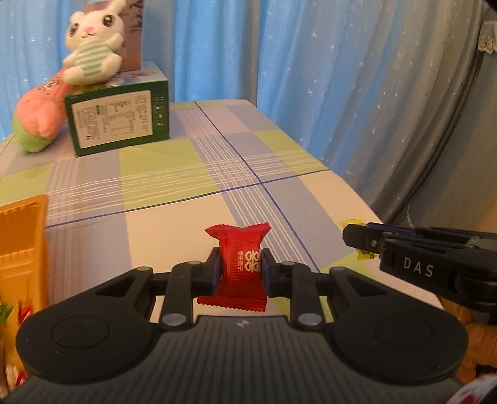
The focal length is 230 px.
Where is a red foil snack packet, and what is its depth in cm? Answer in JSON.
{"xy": [240, 289], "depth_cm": 13.4}
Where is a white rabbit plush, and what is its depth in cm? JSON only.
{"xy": [95, 34], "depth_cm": 27.7}
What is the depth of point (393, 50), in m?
0.634
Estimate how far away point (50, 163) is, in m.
0.344
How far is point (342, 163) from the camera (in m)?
1.040
